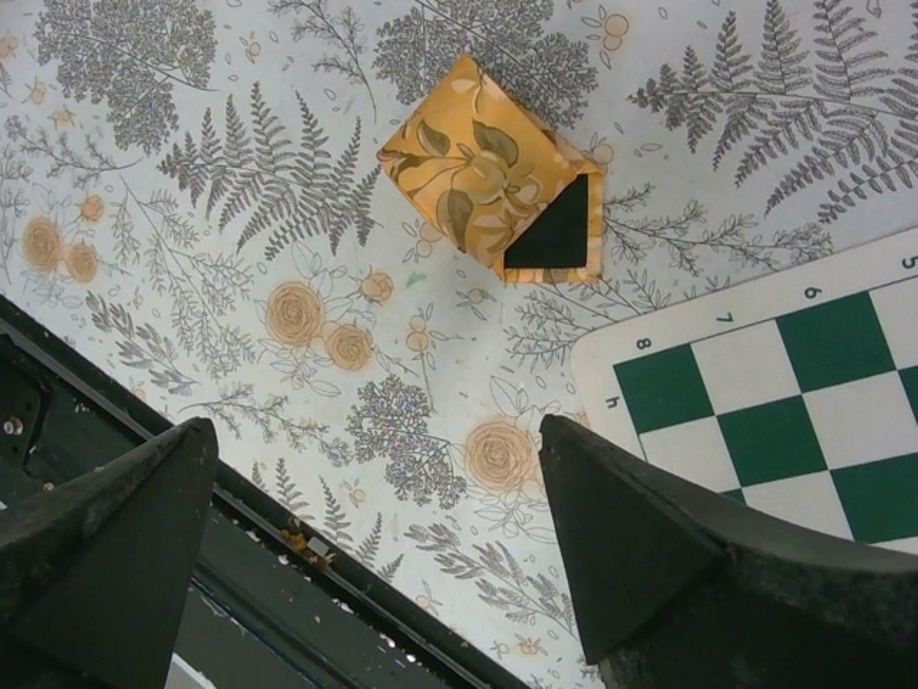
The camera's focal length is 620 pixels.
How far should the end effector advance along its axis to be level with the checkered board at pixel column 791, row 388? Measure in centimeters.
8.8 cm

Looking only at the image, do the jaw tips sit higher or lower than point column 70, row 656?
higher

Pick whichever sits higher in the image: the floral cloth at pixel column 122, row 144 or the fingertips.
the floral cloth at pixel column 122, row 144

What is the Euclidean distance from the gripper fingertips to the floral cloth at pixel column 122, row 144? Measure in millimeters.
353 mm

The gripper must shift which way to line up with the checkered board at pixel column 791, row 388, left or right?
right

